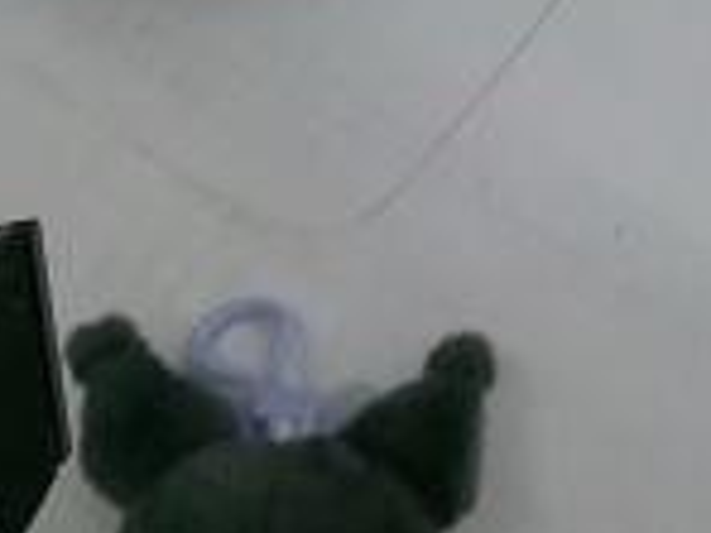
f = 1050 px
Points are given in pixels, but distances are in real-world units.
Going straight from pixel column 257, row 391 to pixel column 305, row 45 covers 107 mm.
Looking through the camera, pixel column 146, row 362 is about 227 mm away.
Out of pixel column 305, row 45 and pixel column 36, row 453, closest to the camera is pixel column 36, row 453.
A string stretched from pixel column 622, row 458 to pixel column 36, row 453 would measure 176 mm.
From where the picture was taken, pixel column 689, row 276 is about 256 mm away.
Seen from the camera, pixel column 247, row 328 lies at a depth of 268 mm.
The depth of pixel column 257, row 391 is 258 mm.
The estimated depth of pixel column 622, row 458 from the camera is 240 mm.
